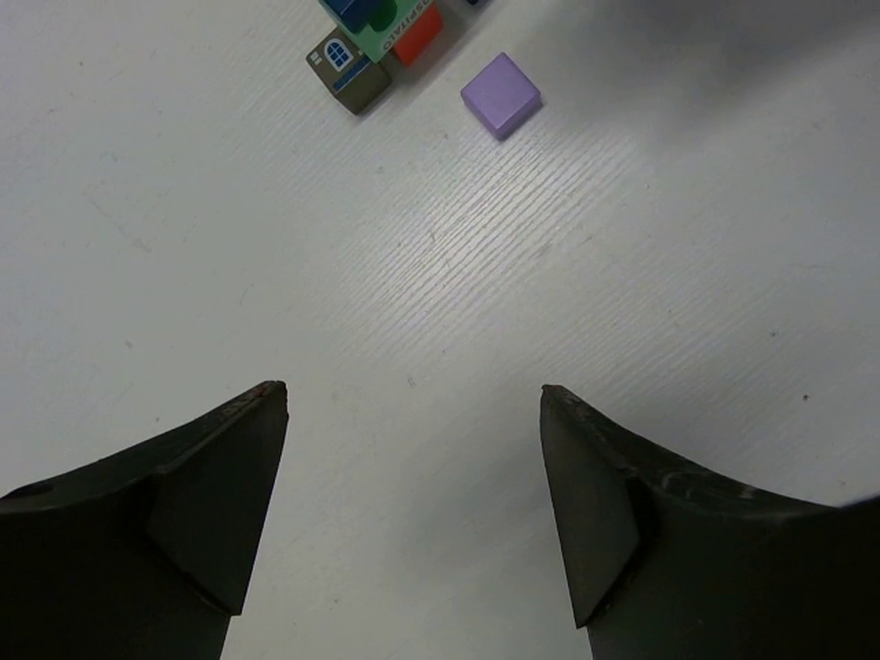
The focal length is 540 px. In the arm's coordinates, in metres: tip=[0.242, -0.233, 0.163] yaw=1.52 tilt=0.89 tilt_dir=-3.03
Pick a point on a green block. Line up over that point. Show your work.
Green block: at (374, 33)
Where the gripper would land: (475, 362)
Error right in the image: about -0.041 m
Error up in the image: about 0.157 m
Image right, in the arm's axes = (cos(yaw), sin(yaw)) = (cos(1.52), sin(1.52)) = (0.051, 0.999)
Image up, in the arm's axes = (-sin(yaw), cos(yaw)) = (-0.999, 0.051)
Move = error right * image right + error up * image up = -0.041 * (0.051, 0.999) + 0.157 * (-0.999, 0.051) = (-0.159, -0.033) m
New position = tip + move = (0.242, -0.233) + (-0.159, -0.033) = (0.083, -0.266) m
Distance to move = sqrt((-0.159)^2 + (-0.033)^2) = 0.162 m
Lined up already (within 0.02 m)? 0.162 >= 0.02, so no
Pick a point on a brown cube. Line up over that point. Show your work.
Brown cube: at (347, 72)
Where the gripper would land: (475, 362)
Error right in the image: about -0.063 m
Error up in the image: about 0.151 m
Image right, in the arm's axes = (cos(yaw), sin(yaw)) = (cos(1.52), sin(1.52)) = (0.051, 0.999)
Image up, in the arm's axes = (-sin(yaw), cos(yaw)) = (-0.999, 0.051)
Move = error right * image right + error up * image up = -0.063 * (0.051, 0.999) + 0.151 * (-0.999, 0.051) = (-0.154, -0.055) m
New position = tip + move = (0.242, -0.233) + (-0.154, -0.055) = (0.088, -0.288) m
Distance to move = sqrt((-0.154)^2 + (-0.055)^2) = 0.164 m
Lined up already (within 0.02 m)? 0.164 >= 0.02, so no
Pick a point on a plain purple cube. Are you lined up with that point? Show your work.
Plain purple cube: at (502, 96)
Where the gripper would land: (475, 362)
Error right in the image: about 0.016 m
Error up in the image: about 0.137 m
Image right, in the arm's axes = (cos(yaw), sin(yaw)) = (cos(1.52), sin(1.52)) = (0.051, 0.999)
Image up, in the arm's axes = (-sin(yaw), cos(yaw)) = (-0.999, 0.051)
Move = error right * image right + error up * image up = 0.016 * (0.051, 0.999) + 0.137 * (-0.999, 0.051) = (-0.136, 0.023) m
New position = tip + move = (0.242, -0.233) + (-0.136, 0.023) = (0.106, -0.210) m
Distance to move = sqrt((-0.136)^2 + 0.023^2) = 0.138 m
Lined up (within 0.02 m)? 0.138 >= 0.02, so no
